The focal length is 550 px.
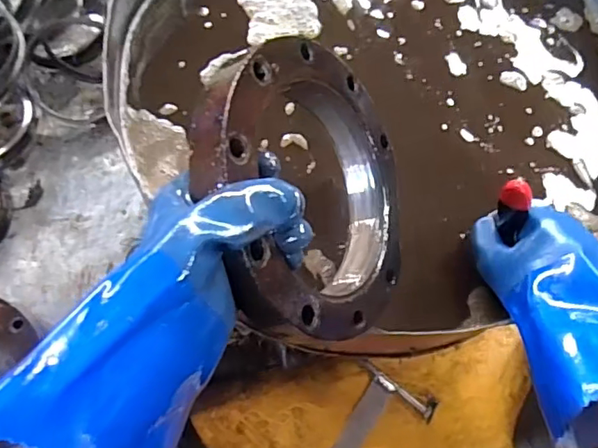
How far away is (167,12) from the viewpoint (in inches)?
26.92

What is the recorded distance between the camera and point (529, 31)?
2.071 feet

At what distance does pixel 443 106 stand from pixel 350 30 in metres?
0.14

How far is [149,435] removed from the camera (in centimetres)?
29.7

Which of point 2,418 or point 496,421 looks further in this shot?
point 496,421

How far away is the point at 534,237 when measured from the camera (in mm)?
453

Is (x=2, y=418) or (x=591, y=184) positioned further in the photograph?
(x=591, y=184)

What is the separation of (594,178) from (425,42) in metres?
0.23

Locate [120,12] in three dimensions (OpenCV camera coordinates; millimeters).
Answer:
(-184, -218, 569)

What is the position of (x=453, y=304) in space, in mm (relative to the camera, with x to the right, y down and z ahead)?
(149, 78, 537)

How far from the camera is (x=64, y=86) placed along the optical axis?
94.7 cm

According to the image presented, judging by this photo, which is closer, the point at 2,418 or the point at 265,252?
the point at 2,418

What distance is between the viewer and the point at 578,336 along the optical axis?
14.76 inches

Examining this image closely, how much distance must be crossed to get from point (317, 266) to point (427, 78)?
24.6cm

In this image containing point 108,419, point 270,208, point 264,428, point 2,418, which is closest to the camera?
point 2,418

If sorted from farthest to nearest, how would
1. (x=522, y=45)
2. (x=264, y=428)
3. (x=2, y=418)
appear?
(x=264, y=428) → (x=522, y=45) → (x=2, y=418)

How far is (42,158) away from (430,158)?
2.103ft

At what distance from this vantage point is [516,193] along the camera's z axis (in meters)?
0.44

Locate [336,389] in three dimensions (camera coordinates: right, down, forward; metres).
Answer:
(0.056, 0.244, 0.820)

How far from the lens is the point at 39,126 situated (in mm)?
898

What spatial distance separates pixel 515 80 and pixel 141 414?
1.700ft

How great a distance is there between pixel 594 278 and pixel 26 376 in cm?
38.3

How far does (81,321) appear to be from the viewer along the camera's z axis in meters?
0.28
